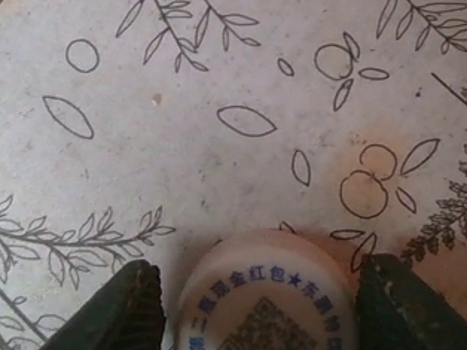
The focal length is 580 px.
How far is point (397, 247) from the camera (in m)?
0.102
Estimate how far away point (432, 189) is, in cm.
10.2
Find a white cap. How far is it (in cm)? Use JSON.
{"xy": [265, 332], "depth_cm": 9.3}
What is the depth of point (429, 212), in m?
0.102
